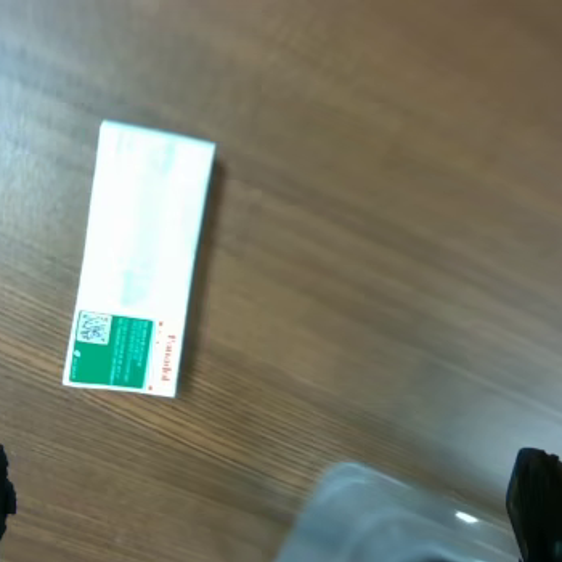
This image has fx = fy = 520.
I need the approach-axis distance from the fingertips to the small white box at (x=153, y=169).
16.5 centimetres.
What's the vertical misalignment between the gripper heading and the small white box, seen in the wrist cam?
Up: 1.8 centimetres.
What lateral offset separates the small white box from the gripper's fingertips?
Left: 5.0 centimetres.
